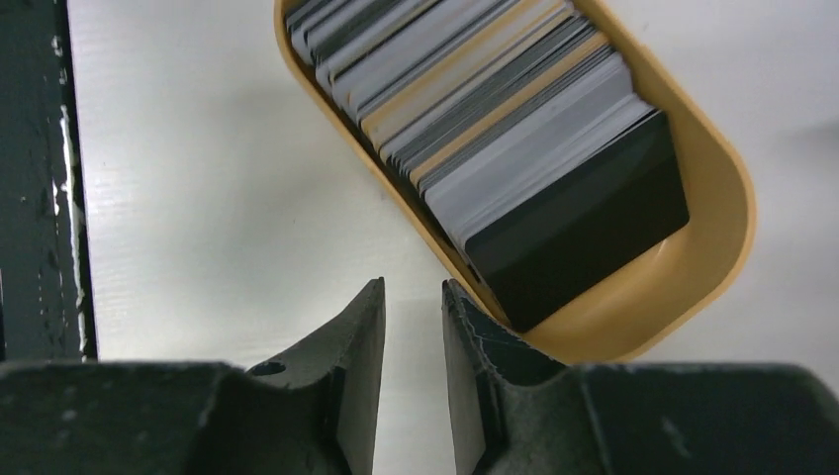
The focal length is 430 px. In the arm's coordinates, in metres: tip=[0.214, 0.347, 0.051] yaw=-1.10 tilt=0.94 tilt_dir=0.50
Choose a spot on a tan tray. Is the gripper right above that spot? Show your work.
Tan tray: at (604, 329)
Where the gripper would land: (417, 281)
Offset right in the image ≈ 0.077 m
Offset up in the image ≈ -0.019 m
Image right, in the arm's axes = (cos(yaw), sin(yaw)) = (cos(-1.10), sin(-1.10)) = (0.454, -0.891)
Image up, in the arm's axes = (-sin(yaw), cos(yaw)) = (0.891, 0.454)
Move = offset right × image right + offset up × image up = 0.077 × (0.454, -0.891) + (-0.019) × (0.891, 0.454) = (0.018, -0.077) m
New position = tip + move = (0.214, 0.347) + (0.018, -0.077) = (0.232, 0.270) m
Distance to move = √(0.018² + (-0.077)²) = 0.079 m
Lined up (within 0.02 m)? 0.079 ≥ 0.02, so no
